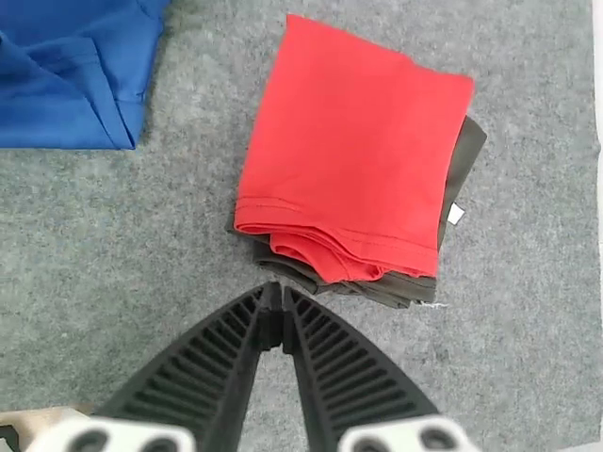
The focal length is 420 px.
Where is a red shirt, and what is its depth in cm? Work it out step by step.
Pixel: (353, 180)
Opposite edges: (316, 293), (394, 52)
Apparent size = √((394 - 316)² + (293 - 52)²) = 253 px
True size ≈ 18.6 cm
Distance from the camera = focal length · true size / apparent size = 420 · 18.6 / 253 = 30.9 cm
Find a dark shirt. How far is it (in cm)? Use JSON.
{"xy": [468, 160], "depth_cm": 33.5}
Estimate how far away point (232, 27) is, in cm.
30.2
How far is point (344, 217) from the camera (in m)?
0.277
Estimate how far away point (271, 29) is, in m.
0.314
